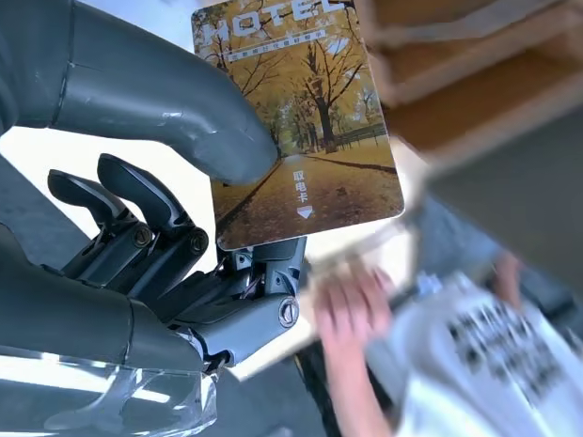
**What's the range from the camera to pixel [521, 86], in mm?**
214 millimetres

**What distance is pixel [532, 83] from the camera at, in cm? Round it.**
21 centimetres

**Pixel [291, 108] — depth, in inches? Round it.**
5 inches

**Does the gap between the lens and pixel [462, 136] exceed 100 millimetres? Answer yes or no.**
Yes

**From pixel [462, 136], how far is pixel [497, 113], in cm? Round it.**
2 centimetres

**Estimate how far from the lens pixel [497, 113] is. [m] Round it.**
0.21 metres

